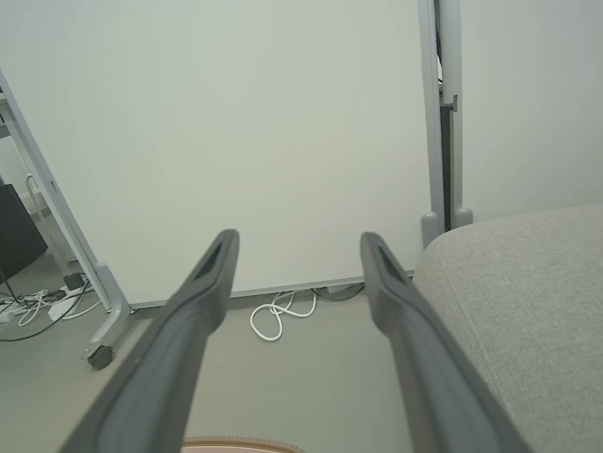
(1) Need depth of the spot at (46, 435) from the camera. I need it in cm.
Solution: About 69.5 cm.
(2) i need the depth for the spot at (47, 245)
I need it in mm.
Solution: About 2042 mm.
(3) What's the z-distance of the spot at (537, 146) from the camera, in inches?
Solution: About 25.7 in.
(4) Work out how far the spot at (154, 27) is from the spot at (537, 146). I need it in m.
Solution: About 0.862 m.
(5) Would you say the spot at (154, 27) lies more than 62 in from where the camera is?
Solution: No.
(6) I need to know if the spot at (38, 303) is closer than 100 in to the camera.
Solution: Yes.
